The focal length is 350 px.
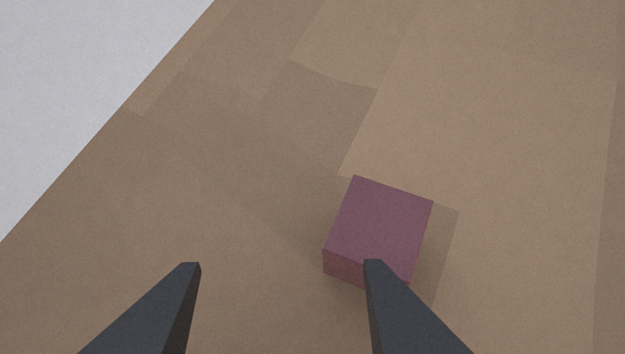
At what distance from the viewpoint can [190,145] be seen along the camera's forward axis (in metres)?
0.190

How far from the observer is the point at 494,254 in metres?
0.155

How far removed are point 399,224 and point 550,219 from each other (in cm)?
8.5

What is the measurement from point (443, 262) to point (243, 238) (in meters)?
0.090

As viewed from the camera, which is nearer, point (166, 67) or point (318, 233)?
point (318, 233)

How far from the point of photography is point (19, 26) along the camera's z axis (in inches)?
61.43

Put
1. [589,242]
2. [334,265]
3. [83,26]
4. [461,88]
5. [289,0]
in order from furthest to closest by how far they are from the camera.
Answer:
[83,26] → [289,0] → [461,88] → [589,242] → [334,265]

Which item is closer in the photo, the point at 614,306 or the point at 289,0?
the point at 614,306

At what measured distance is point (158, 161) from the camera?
186 mm

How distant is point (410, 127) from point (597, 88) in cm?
10.9

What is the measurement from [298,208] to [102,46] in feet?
5.483

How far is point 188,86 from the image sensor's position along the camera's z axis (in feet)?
0.690

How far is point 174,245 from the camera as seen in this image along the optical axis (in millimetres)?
163

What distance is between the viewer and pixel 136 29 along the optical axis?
1.521 m

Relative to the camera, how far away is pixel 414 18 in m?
0.231

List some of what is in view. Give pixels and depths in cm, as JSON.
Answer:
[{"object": "block", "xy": [375, 231], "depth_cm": 12.7}]

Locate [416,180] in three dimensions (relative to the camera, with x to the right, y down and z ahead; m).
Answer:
(0.051, 0.002, 0.174)

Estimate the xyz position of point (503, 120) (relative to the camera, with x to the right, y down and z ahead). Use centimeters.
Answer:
(10.2, -3.0, 18.9)
